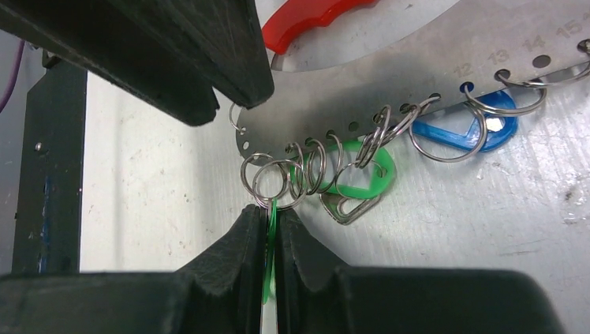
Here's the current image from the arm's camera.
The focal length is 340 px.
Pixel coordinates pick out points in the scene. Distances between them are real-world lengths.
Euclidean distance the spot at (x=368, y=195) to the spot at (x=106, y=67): 98mm
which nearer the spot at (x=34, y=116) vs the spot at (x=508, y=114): The spot at (x=508, y=114)
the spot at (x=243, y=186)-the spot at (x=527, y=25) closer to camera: The spot at (x=527, y=25)
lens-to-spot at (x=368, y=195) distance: 133mm
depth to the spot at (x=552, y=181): 106mm
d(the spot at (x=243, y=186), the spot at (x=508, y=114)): 115mm
